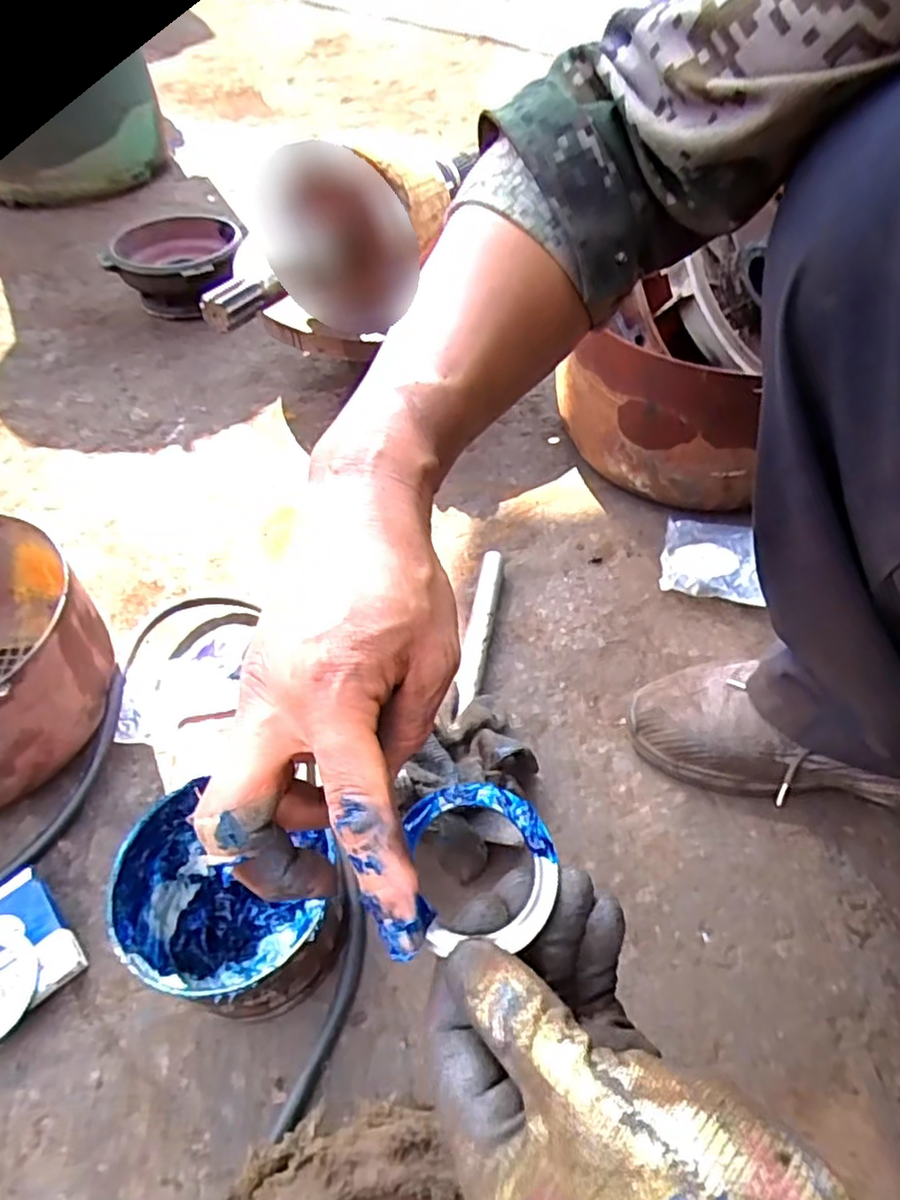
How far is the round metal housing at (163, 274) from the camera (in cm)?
95.3
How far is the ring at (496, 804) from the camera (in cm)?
25.5
